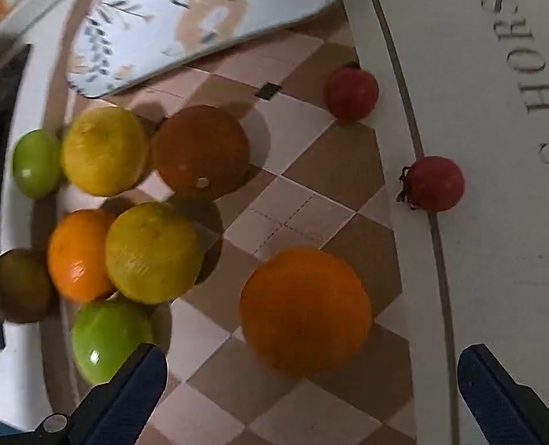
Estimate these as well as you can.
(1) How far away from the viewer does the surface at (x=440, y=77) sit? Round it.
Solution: 19 centimeters
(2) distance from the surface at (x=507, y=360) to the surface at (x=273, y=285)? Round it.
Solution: 13 centimeters
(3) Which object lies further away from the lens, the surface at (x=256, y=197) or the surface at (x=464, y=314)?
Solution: the surface at (x=256, y=197)
